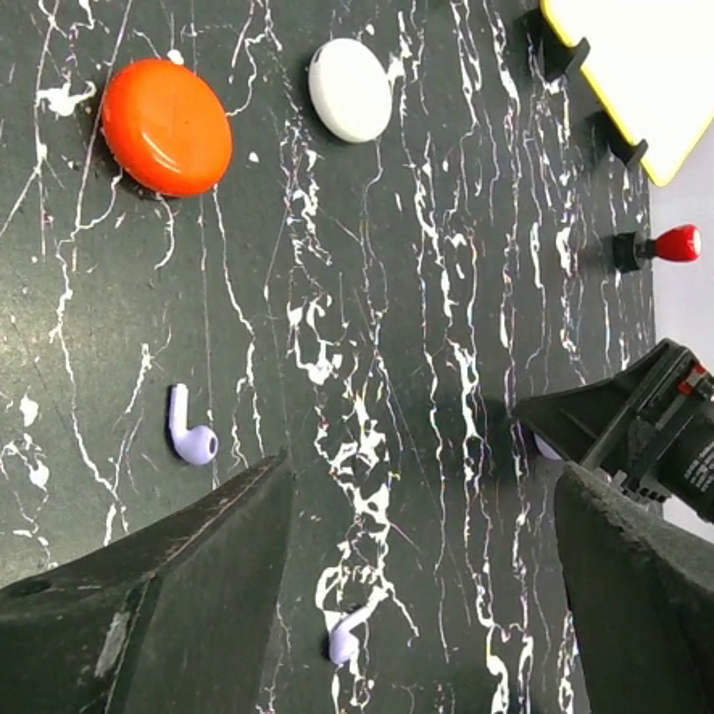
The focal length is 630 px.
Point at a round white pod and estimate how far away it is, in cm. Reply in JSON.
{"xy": [350, 89], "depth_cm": 31.0}
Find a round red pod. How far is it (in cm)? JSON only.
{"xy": [166, 126], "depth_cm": 22.9}
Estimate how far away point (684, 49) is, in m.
0.59
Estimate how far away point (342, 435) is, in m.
0.33
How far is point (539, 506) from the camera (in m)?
0.49
